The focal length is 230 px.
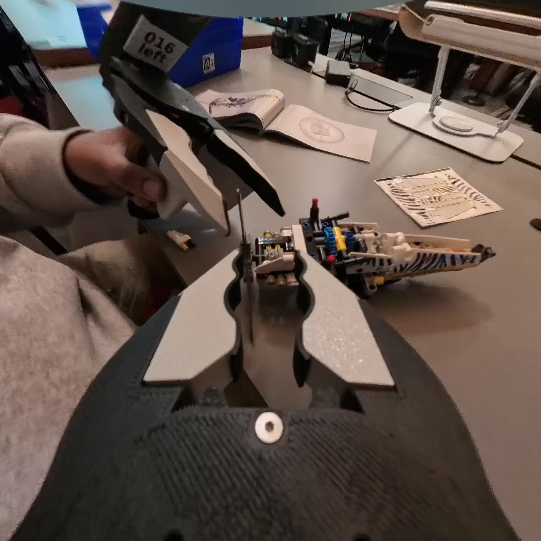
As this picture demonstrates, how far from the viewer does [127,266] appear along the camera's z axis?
1.051ft

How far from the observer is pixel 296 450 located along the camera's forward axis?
0.153ft

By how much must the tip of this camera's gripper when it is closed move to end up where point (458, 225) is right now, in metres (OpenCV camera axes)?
(0.240, -0.043, 0.138)

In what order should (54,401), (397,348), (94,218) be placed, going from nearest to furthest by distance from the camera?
(397,348) → (54,401) → (94,218)

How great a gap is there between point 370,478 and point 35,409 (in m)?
0.176

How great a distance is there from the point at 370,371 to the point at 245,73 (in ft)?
2.517

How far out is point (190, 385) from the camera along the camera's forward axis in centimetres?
6.2

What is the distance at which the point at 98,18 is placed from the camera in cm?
46.5

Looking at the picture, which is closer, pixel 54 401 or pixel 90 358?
pixel 54 401

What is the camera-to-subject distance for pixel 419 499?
0.041 meters

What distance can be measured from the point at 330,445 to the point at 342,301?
5.2cm

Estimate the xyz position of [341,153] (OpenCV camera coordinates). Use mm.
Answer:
(118, -193, 375)

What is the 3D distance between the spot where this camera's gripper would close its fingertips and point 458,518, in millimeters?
131

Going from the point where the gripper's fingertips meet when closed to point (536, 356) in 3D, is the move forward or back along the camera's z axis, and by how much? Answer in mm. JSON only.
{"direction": "forward", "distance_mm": 43}

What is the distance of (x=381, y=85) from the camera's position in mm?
606

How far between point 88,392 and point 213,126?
0.228 metres

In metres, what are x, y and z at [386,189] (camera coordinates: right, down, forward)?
(0.167, -0.116, 0.326)

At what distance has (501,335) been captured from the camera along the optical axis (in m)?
0.206

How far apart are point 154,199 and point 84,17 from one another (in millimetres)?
606

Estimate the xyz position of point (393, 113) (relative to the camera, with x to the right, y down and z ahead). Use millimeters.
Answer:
(263, -336, 485)

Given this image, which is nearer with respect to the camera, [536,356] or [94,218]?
[536,356]

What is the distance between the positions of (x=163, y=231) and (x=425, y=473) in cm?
27.0

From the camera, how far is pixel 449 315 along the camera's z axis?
214mm

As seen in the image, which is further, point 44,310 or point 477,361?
point 477,361

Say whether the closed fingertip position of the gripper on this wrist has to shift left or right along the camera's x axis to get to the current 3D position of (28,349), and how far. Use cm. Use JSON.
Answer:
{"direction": "left", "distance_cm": 14.8}

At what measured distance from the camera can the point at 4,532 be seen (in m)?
0.104

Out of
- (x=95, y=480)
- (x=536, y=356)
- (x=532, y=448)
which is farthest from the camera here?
(x=536, y=356)
